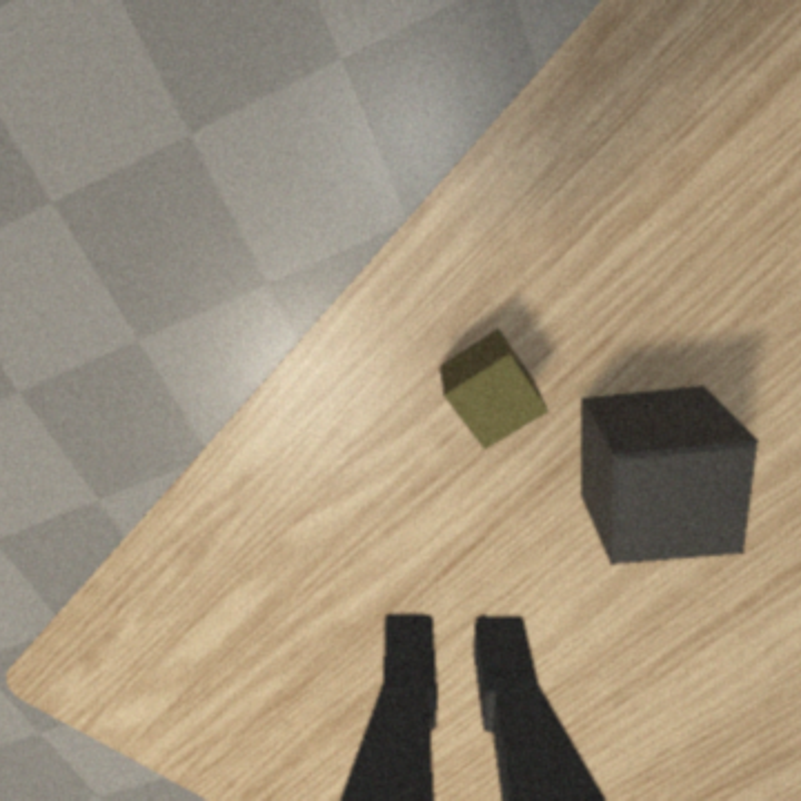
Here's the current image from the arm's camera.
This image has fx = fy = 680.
In gripper coordinates, the offset from the fingertips to the block located at x=490, y=390 is 1.9 centimeters right, 0.9 centimeters up and 9.9 centimeters forward.
Looking down the gripper's axis, the fingertips are behind the block located at x=666, y=475 by 8.0 centimeters.
The lateral correction needed for pixel x=746, y=610 is to the right.
For the fingers to line up with the block located at x=666, y=475, the hand should shift 7.3 centimeters right.
Counting only the direction the gripper points, pixel x=746, y=610 is ahead of the jaw tips by 12.5 centimeters.
